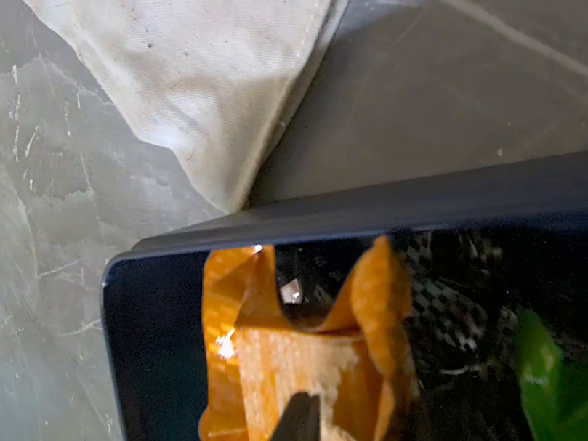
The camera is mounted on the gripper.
- camera-to-spot at pixel (23, 304) distance (inches): 15.7
- depth reading for the spot at pixel (281, 179) (inches): 7.5
- the spot at pixel (397, 414) → the spot at pixel (331, 160) length (inches): 3.9
- the spot at pixel (163, 108) distance from lens (inches): 8.3
- the spot at pixel (423, 430) camera distance (inches): 3.1
- nearest to cam (the spot at pixel (331, 160)|the spot at pixel (427, 122)): spot at pixel (427, 122)
- the spot at pixel (397, 414) camera distance (inches): 3.4
- the spot at pixel (281, 179) ↔ the spot at pixel (423, 430) distance (inches): 4.8
